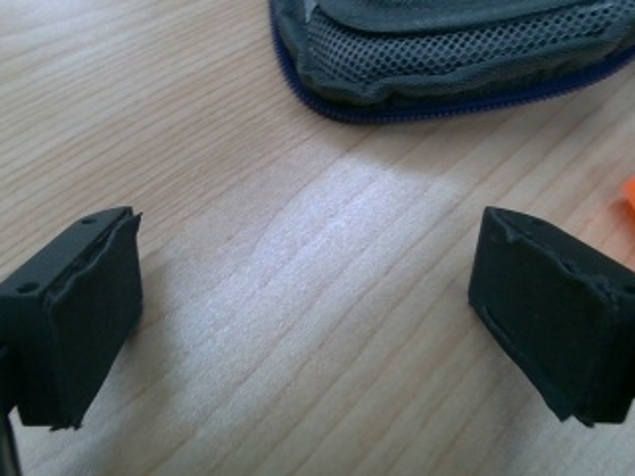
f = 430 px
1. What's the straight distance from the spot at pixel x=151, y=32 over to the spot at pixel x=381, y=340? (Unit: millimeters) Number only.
117
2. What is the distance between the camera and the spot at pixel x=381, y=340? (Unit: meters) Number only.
0.100
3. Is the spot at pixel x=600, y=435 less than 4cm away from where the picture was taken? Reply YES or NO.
NO
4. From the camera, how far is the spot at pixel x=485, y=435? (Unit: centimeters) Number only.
9.4
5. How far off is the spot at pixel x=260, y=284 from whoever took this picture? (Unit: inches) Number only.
4.1
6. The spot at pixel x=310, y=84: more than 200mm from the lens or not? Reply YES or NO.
NO
